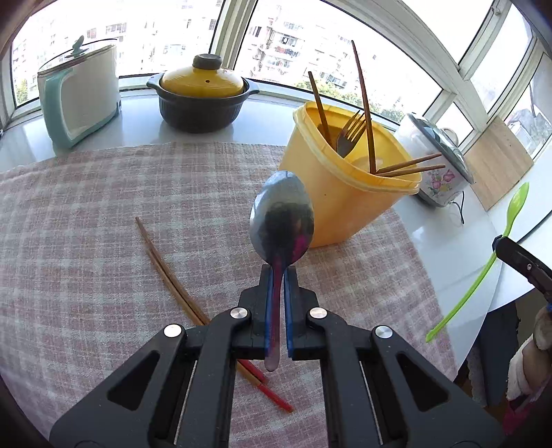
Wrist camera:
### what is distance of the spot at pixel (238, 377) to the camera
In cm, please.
15.4

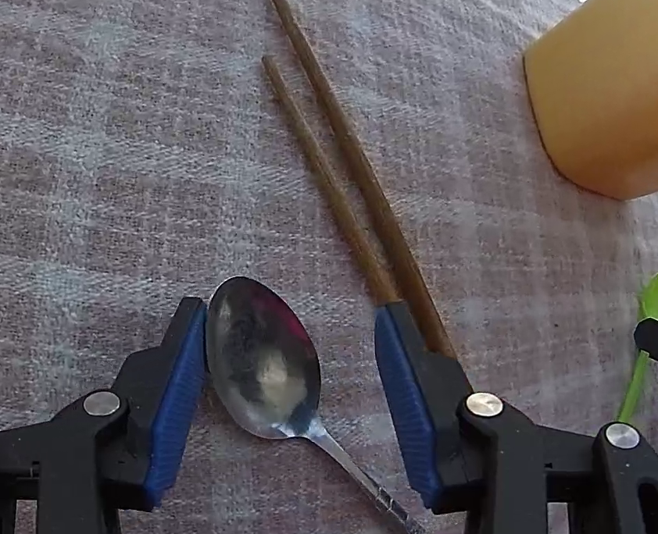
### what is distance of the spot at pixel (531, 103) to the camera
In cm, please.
24.2

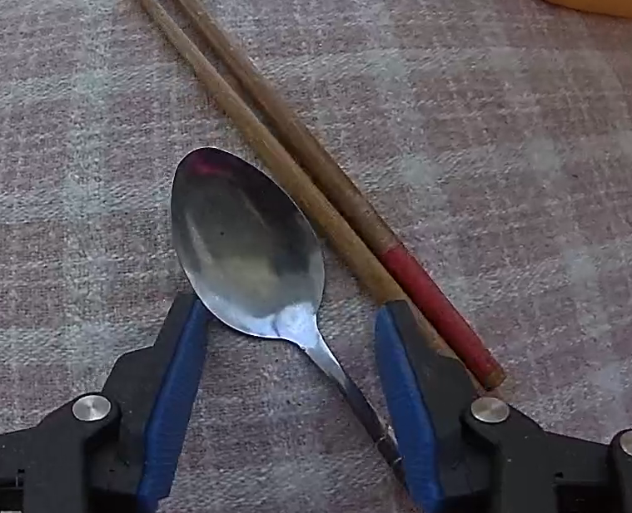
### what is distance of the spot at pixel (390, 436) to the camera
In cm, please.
12.5

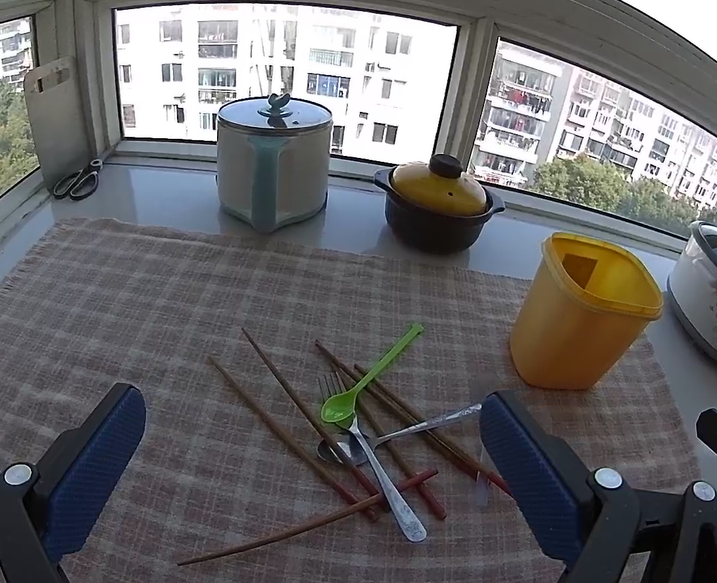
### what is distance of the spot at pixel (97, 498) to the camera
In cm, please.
7.2

